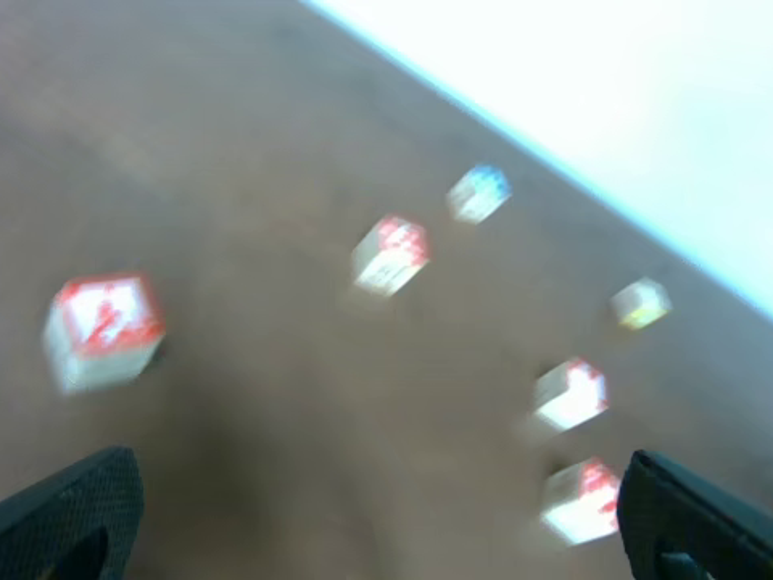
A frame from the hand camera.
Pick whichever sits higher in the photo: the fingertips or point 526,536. the fingertips
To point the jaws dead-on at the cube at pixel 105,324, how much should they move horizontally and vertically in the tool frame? 10.1cm to the left / 2.6cm down
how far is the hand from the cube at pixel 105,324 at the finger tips approx. 14.4cm
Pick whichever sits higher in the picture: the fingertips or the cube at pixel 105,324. the cube at pixel 105,324
